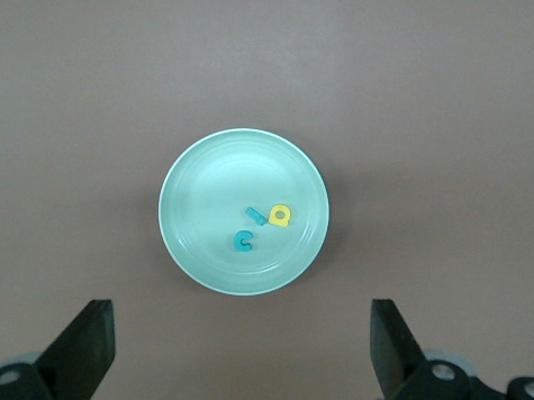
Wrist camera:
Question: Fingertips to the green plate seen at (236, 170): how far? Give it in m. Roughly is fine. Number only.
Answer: 0.36

